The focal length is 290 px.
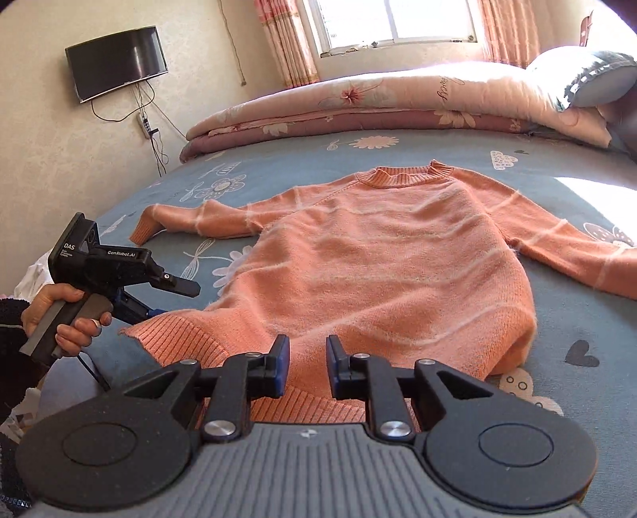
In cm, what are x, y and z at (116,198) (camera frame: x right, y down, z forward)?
(-125.1, -49.8, 160.7)

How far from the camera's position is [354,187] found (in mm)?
558

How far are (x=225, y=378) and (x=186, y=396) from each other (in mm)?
13

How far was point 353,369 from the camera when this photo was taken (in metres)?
0.098

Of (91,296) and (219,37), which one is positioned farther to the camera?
(219,37)

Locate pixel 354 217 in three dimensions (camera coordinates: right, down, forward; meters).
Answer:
(0.076, -0.091, 0.470)

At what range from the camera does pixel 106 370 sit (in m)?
0.344

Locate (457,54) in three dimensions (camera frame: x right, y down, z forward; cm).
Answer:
(117.5, -172.7, 163.5)

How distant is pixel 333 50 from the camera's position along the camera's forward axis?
2151 mm

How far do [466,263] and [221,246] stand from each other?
0.407m

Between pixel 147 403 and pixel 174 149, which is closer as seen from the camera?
pixel 147 403

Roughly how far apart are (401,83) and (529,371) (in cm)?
93.9

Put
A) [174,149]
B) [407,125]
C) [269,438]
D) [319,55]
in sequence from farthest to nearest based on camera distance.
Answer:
[319,55] → [174,149] → [407,125] → [269,438]

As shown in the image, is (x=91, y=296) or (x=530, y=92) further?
(x=530, y=92)

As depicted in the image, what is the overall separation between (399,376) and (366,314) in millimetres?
204

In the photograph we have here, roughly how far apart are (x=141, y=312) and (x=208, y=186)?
647 mm

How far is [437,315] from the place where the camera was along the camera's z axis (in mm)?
266

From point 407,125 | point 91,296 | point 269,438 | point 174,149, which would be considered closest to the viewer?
point 269,438

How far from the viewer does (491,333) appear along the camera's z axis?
0.184m

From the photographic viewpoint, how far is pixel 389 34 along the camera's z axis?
185.8 cm

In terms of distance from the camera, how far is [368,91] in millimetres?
868

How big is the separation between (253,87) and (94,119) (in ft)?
5.195

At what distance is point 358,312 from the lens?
0.981ft
